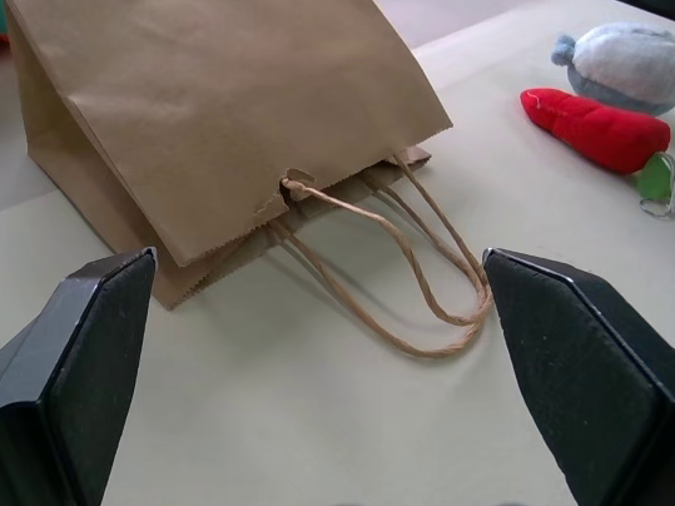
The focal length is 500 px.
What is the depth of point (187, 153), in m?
0.21
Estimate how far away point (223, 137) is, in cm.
21.7
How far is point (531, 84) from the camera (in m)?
0.40
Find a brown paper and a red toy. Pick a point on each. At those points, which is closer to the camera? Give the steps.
Brown paper: at (192, 74), depth ~ 22.1 cm
Red toy: at (618, 138), depth ~ 31.9 cm
Compare the depths: 22.1 < 31.9
Closer to the camera: brown paper
